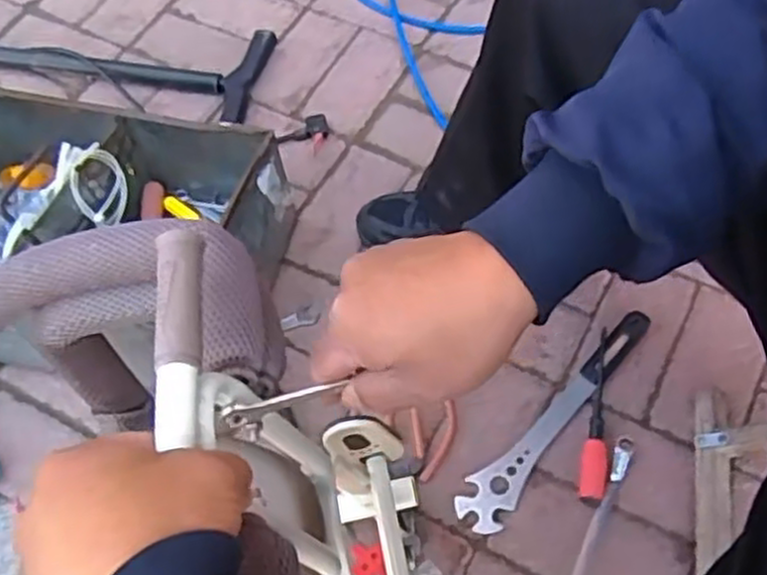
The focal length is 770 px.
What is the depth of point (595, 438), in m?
0.84
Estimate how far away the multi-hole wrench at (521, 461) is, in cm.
86.0
